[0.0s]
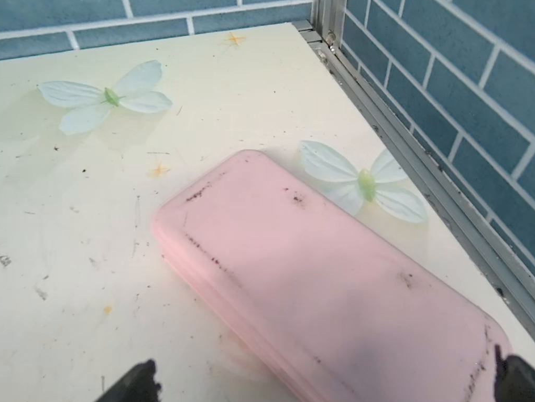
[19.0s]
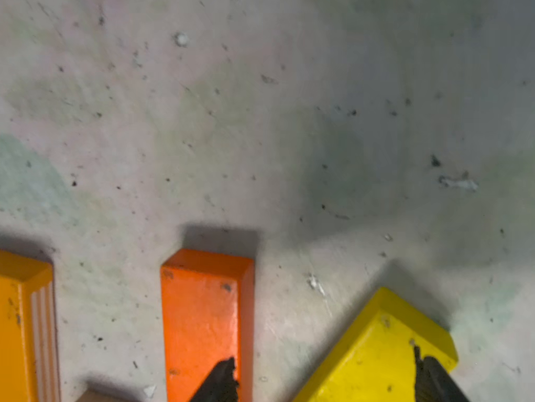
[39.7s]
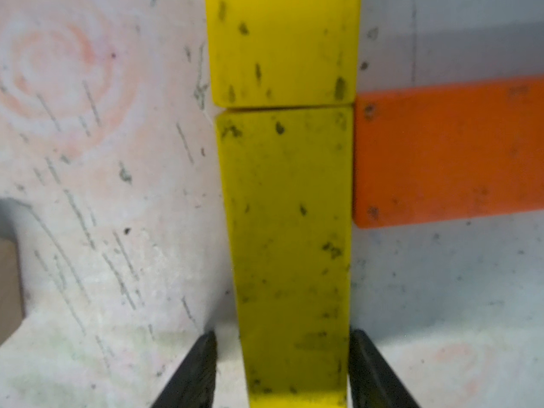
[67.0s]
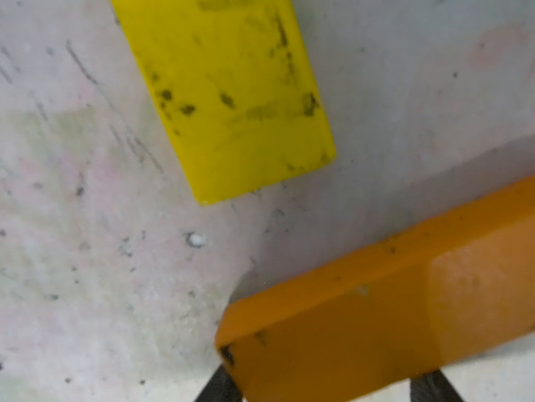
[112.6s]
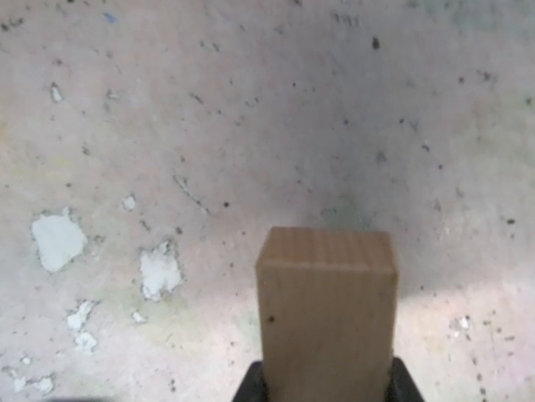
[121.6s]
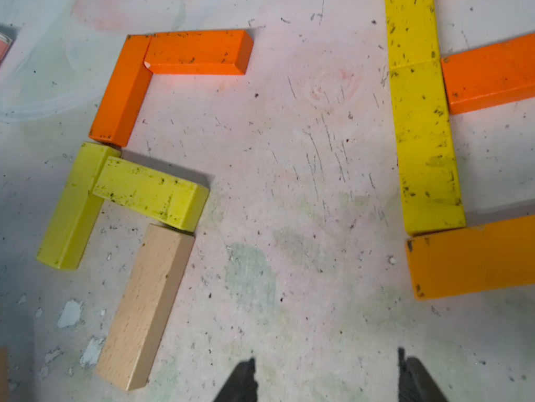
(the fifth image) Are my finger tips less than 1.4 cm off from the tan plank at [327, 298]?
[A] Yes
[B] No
B
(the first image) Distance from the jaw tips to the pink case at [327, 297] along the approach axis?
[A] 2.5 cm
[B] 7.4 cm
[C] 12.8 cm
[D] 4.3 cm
B
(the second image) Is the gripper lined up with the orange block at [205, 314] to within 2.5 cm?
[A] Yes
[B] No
B
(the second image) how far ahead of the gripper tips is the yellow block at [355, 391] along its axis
1.2 cm
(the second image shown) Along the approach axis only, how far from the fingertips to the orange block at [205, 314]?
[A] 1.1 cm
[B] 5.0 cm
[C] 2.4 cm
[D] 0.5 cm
C
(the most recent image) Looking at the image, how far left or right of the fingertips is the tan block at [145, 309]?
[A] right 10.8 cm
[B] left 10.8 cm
B
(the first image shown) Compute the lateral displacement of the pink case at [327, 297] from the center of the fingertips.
Right 0.4 cm
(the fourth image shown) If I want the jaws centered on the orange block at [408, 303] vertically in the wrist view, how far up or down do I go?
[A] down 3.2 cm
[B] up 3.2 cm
B
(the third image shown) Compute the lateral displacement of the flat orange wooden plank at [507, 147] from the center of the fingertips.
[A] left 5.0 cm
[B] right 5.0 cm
B
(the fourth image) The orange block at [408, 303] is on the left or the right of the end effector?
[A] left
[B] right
B
